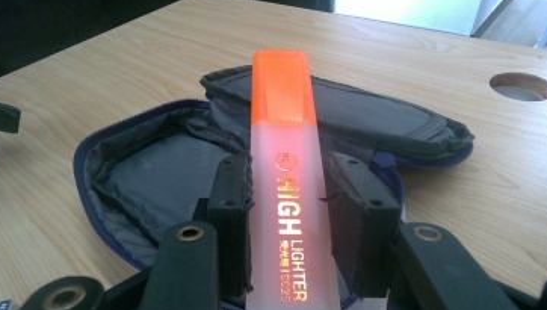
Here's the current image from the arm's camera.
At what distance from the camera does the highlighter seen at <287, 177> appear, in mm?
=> 97 mm.
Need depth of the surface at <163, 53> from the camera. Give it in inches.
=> 17.3 in.
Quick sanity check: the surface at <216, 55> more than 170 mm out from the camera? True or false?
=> True.
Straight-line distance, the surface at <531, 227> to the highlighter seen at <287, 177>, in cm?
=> 18.8 cm.
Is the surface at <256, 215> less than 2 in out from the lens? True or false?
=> False.
